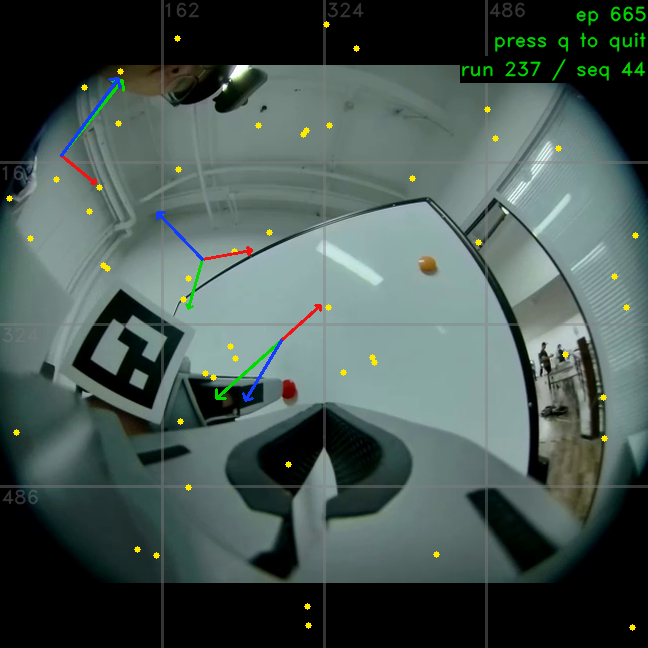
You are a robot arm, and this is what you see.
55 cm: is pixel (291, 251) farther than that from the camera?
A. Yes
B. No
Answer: B
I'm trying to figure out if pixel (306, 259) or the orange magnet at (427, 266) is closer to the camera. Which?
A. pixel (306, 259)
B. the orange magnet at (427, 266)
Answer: B
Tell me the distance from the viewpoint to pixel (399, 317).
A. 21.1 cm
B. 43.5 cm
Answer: A
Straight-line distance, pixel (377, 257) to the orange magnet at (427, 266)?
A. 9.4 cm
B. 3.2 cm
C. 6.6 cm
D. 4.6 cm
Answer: A
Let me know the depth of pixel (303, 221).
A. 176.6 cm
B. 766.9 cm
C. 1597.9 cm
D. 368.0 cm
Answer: A
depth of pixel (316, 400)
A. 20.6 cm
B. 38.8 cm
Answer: A
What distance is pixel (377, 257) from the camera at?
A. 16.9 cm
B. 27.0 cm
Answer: B
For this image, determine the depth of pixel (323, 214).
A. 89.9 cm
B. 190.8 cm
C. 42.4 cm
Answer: B
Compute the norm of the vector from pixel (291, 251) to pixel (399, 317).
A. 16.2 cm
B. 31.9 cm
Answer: B
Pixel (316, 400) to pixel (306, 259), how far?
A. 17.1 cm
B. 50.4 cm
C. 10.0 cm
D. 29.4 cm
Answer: D
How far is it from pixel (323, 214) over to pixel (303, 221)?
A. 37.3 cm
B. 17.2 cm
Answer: A
